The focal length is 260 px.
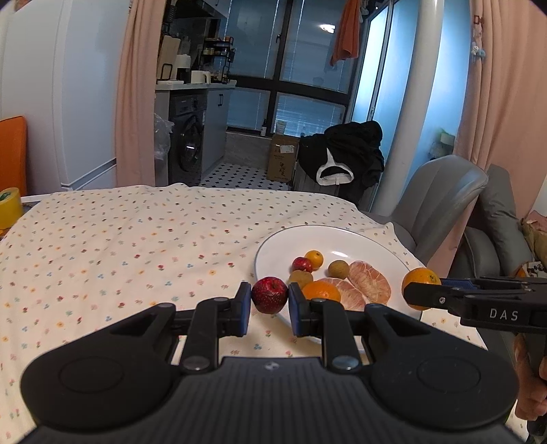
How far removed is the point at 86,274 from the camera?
0.810 ft

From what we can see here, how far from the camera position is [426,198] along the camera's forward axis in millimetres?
1021

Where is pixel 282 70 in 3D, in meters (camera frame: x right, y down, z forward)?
(0.116, -1.658, 2.290)

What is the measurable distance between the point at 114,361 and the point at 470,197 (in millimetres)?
1035

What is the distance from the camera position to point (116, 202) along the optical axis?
15.82 inches

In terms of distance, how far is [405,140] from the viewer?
1.073m

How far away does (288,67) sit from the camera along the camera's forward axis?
89.37 inches

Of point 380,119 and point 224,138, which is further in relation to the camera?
point 224,138

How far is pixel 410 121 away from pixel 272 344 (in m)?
1.218

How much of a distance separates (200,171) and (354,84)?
1.740 m

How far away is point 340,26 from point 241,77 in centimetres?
123.2

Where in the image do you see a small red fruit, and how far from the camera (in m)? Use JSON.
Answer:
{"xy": [269, 294], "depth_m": 0.145}

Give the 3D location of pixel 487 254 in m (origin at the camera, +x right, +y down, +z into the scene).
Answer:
(1.069, 0.129, 0.919)

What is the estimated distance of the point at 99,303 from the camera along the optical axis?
0.219 metres

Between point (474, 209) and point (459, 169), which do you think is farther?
point (474, 209)

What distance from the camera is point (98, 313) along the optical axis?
0.689 feet

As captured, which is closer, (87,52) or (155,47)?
(87,52)

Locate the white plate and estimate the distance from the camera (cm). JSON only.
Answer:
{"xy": [359, 239], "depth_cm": 35.4}

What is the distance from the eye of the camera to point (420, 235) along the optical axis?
0.993 m
